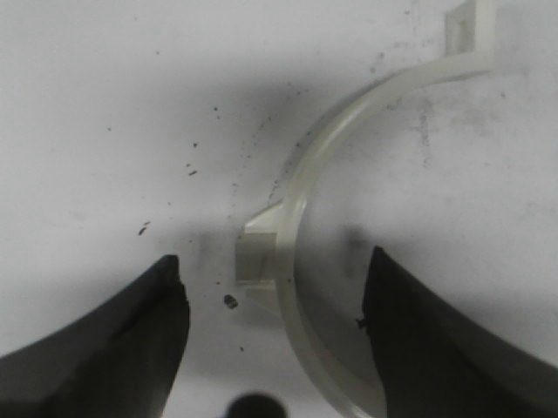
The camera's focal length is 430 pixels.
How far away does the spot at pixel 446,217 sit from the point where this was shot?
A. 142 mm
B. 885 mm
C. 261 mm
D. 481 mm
A
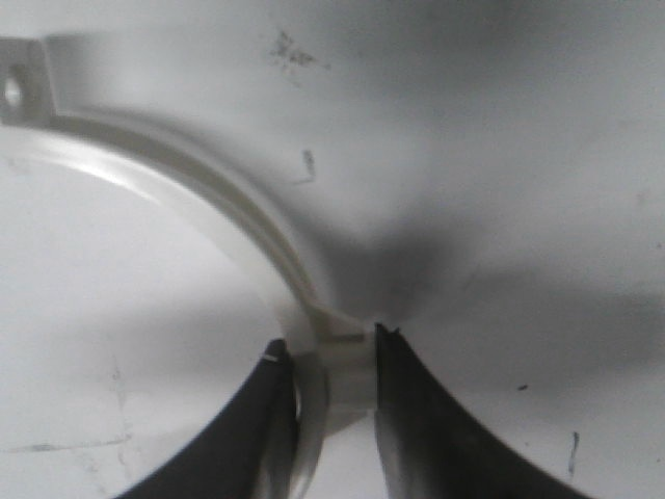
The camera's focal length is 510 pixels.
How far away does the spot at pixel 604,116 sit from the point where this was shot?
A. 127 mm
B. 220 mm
A
